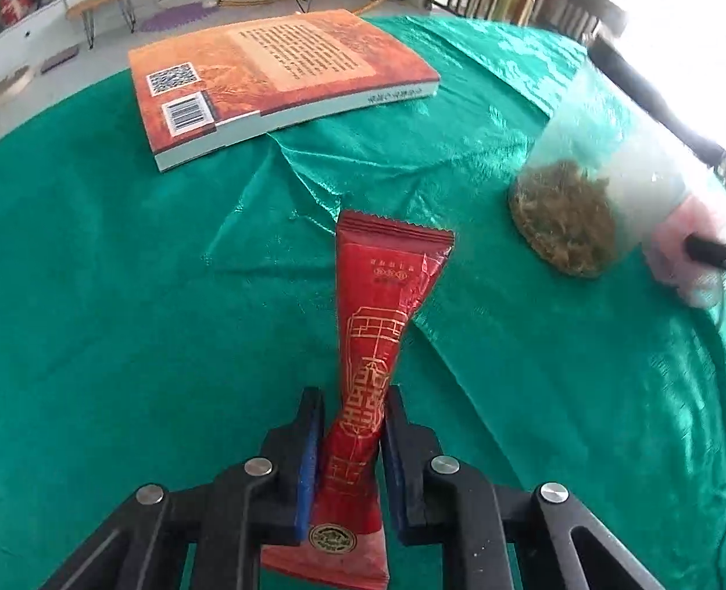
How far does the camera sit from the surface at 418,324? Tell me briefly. 0.156 meters.
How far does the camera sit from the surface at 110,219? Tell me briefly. 0.156 meters.
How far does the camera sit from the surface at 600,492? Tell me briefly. 0.130 meters.
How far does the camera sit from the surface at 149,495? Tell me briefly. 0.060 meters.
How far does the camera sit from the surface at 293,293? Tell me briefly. 0.154 meters.
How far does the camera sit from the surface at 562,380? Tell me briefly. 0.155 meters.
